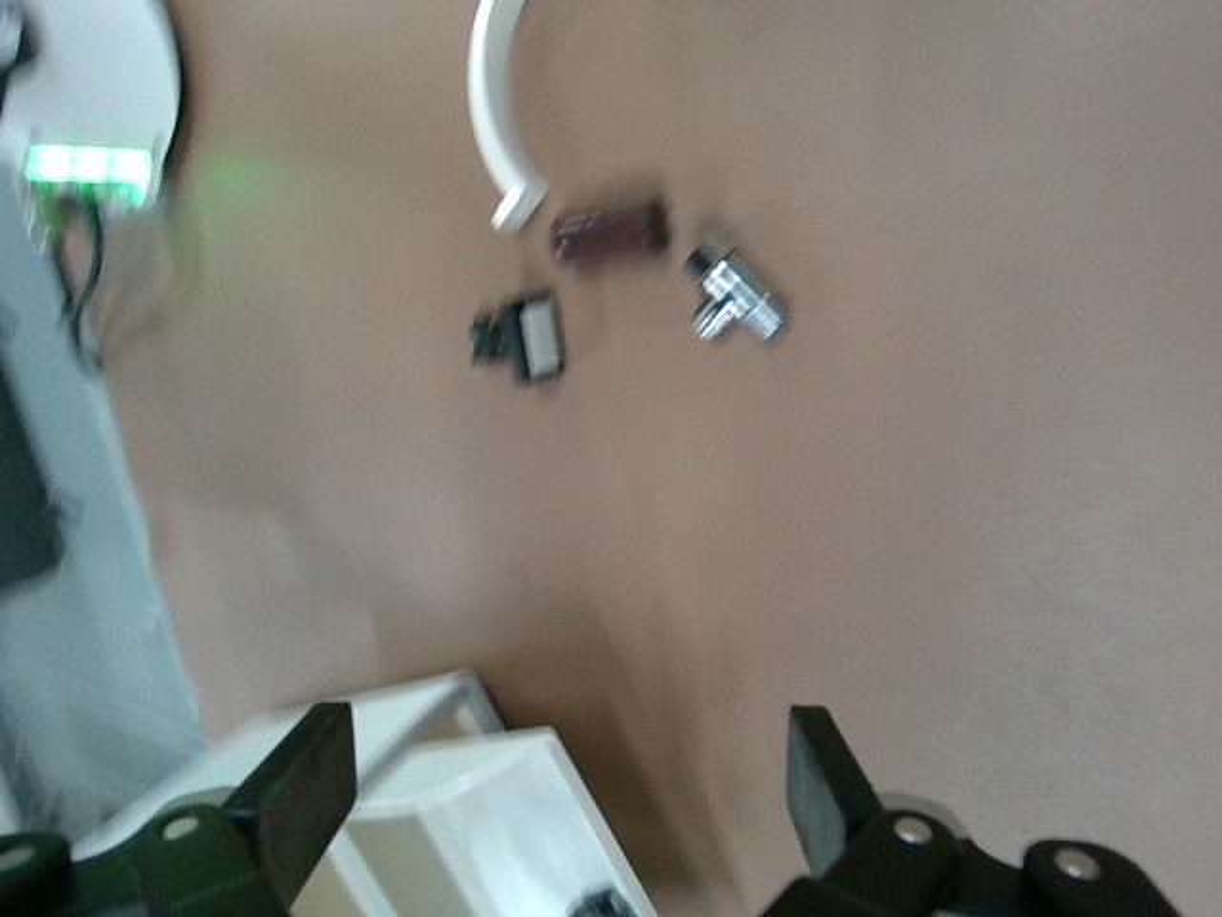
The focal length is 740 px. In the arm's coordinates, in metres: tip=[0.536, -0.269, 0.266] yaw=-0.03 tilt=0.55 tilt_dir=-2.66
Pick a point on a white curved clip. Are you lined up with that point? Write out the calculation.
White curved clip: at (489, 81)
Going straight down, the gripper lands at: (837, 425)
Offset right in the picture ≈ -0.199 m
Offset up in the picture ≈ 0.179 m
Picture right, in the arm's axes = (cos(yaw), sin(yaw)) = (cos(-0.03), sin(-0.03)) = (1.000, -0.030)
Picture up, in the arm's axes = (-sin(yaw), cos(yaw)) = (0.030, 1.000)
Move = offset right × picture right + offset up × picture up = -0.199 × (1.000, -0.030) + 0.179 × (0.030, 1.000) = (-0.194, 0.185) m
Goal = tip + move = (0.536, -0.269) + (-0.194, 0.185) = (0.342, -0.084) m
Distance to move = √((-0.194)² + 0.185²) = 0.268 m
Lined up (within 0.02 m)? 0.268 ≥ 0.02, so no
